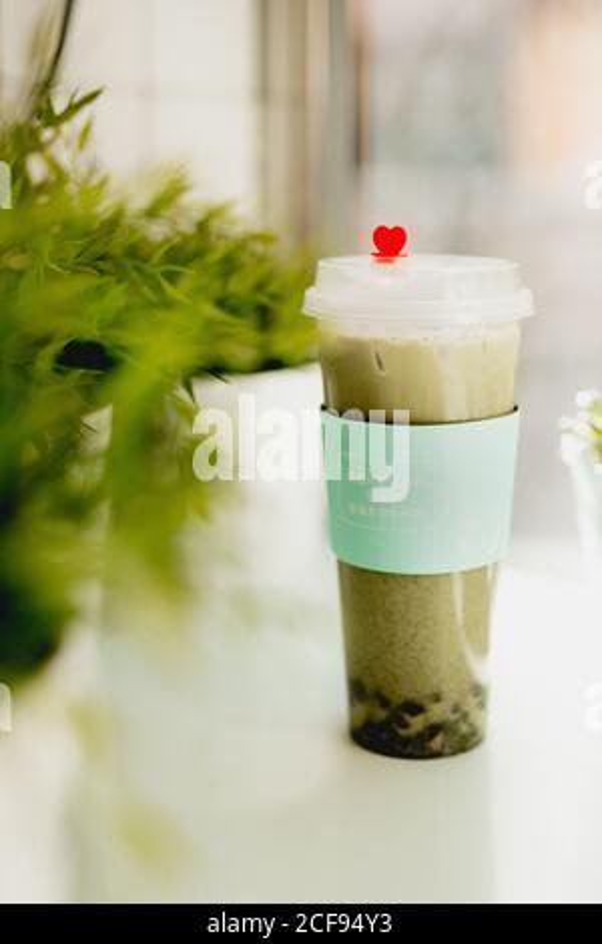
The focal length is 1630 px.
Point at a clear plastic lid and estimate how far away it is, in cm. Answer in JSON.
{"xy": [418, 290], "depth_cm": 65.2}
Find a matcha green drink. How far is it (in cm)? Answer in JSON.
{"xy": [436, 390], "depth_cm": 65.0}
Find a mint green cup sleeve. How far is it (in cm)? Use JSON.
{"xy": [420, 493], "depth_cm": 65.8}
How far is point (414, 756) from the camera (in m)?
0.700
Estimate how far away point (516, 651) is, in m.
0.823
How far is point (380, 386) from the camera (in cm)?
65.5
